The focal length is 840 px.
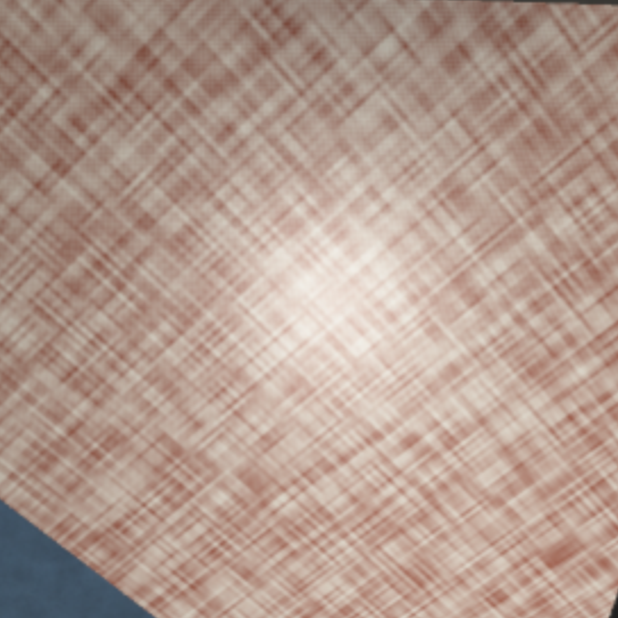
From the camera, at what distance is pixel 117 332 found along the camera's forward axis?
47.1cm

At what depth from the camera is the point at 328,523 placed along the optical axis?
1.781 feet

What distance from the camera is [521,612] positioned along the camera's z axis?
1.946 ft

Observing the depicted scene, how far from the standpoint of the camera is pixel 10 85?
41.2cm

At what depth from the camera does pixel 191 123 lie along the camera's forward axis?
434 millimetres

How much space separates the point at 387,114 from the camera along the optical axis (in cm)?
44.8

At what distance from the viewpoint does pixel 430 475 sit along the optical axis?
0.539 metres
